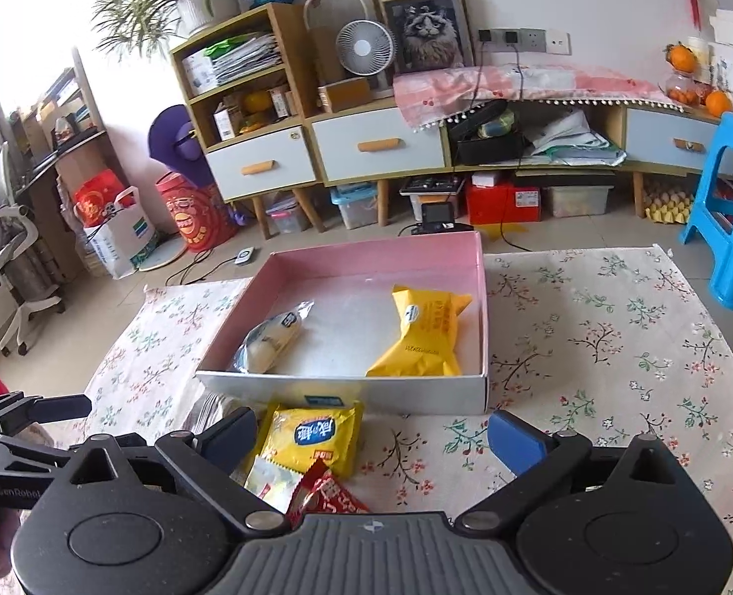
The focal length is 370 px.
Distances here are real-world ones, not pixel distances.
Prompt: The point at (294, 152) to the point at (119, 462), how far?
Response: 1.119 meters.

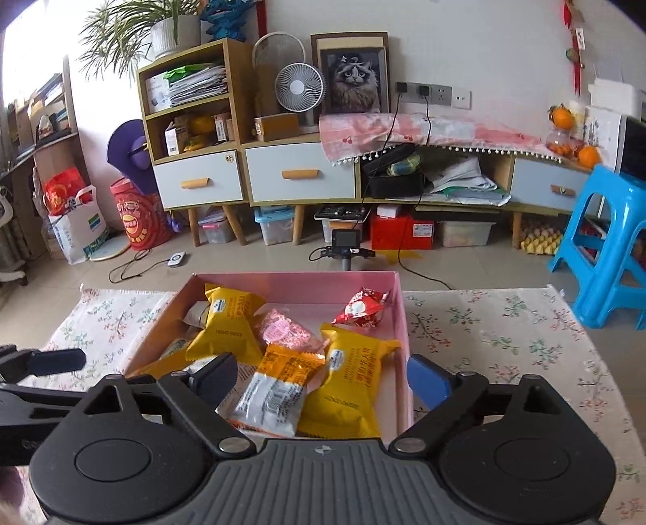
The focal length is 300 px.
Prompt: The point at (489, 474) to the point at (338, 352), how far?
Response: 0.192 meters.

